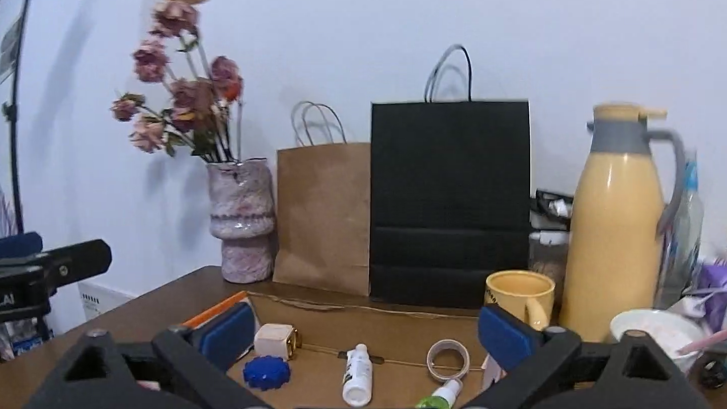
Would sliding the white bottle at (358, 375) a little rightward in the image bring it nearer to the yellow mug?
yes

If this photo were mirrored horizontally, would the tape roll appear to the right or left of the blue toothed disc?
left

To move the yellow mug to the centre of the picture, should it be slid right or left?
left

Moving your eyes downward from the top of the picture, which do you hit first: the green spray bottle at (440, 396) or the yellow thermos?
the yellow thermos

From the camera's view, which of left or right makes the statement 'the white bottle at (358, 375) lies to the ___ of the yellow thermos' true?
left

If you extend the line from the tape roll through the yellow thermos beyond the yellow thermos, does it keep heading right or left horizontally?
right

